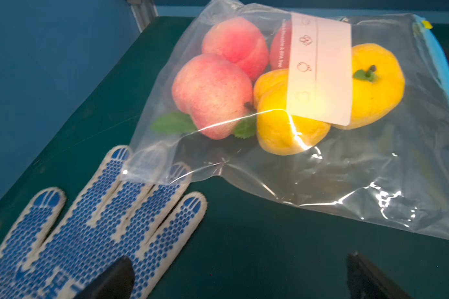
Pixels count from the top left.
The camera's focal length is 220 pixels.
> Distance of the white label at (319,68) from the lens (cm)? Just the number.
16.3
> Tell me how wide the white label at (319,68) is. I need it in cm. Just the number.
4.8
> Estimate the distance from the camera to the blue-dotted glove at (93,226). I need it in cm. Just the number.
18.5
